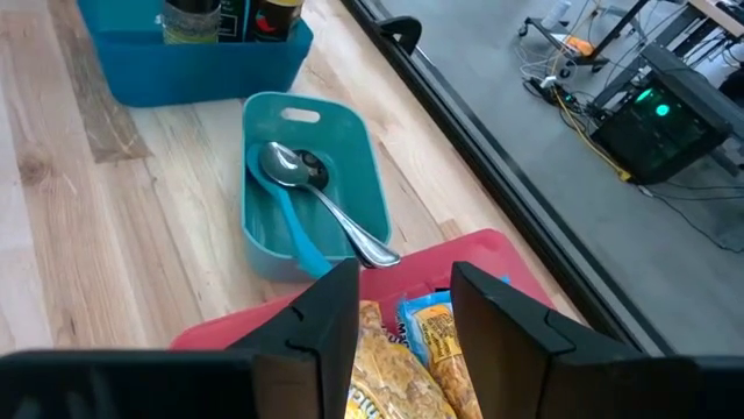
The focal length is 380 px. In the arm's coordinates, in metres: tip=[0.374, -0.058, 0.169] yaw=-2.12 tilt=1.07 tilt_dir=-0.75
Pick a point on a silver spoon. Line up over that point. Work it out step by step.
Silver spoon: pixel (283, 164)
Going straight down, the gripper lands at: (292, 405)
Offset right in the image ~ -0.038 m
Offset up in the image ~ 0.183 m
Image right, in the arm's axes = (cos(yaw), sin(yaw)) = (cos(-2.12), sin(-2.12)) = (-0.522, -0.853)
Image up, in the arm's axes = (-sin(yaw), cos(yaw)) = (0.853, -0.522)
Move = offset right * image right + offset up * image up = -0.038 * (-0.522, -0.853) + 0.183 * (0.853, -0.522) = (0.176, -0.063) m
Target = tip + move = (0.374, -0.058) + (0.176, -0.063) = (0.550, -0.121) m
Distance to move = sqrt(0.176**2 + (-0.063)**2) = 0.187 m
Lined up before the move (within 0.02 m)? 0.187 >= 0.02, so no
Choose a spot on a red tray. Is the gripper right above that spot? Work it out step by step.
Red tray: pixel (412, 279)
Going straight down, the gripper lands at: (292, 405)
Offset right in the image ~ 0.070 m
Offset up in the image ~ 0.081 m
Image right, in the arm's axes = (cos(yaw), sin(yaw)) = (cos(-2.12), sin(-2.12)) = (-0.522, -0.853)
Image up, in the arm's axes = (-sin(yaw), cos(yaw)) = (0.853, -0.522)
Move = offset right * image right + offset up * image up = 0.070 * (-0.522, -0.853) + 0.081 * (0.853, -0.522) = (0.033, -0.102) m
Target = tip + move = (0.374, -0.058) + (0.033, -0.102) = (0.407, -0.160) m
Distance to move = sqrt(0.033**2 + (-0.102)**2) = 0.107 m
Lined up (within 0.02 m)? 0.107 >= 0.02, so no
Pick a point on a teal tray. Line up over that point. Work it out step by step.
Teal tray: pixel (331, 137)
Going straight down, the gripper lands at: (292, 405)
Offset right in the image ~ 0.001 m
Offset up in the image ~ 0.222 m
Image right, in the arm's axes = (cos(yaw), sin(yaw)) = (cos(-2.12), sin(-2.12)) = (-0.522, -0.853)
Image up, in the arm's axes = (-sin(yaw), cos(yaw)) = (0.853, -0.522)
Move = offset right * image right + offset up * image up = 0.001 * (-0.522, -0.853) + 0.222 * (0.853, -0.522) = (0.189, -0.117) m
Target = tip + move = (0.374, -0.058) + (0.189, -0.117) = (0.563, -0.175) m
Distance to move = sqrt(0.189**2 + (-0.117)**2) = 0.222 m
Lined up before the move (within 0.02 m)? 0.222 >= 0.02, so no
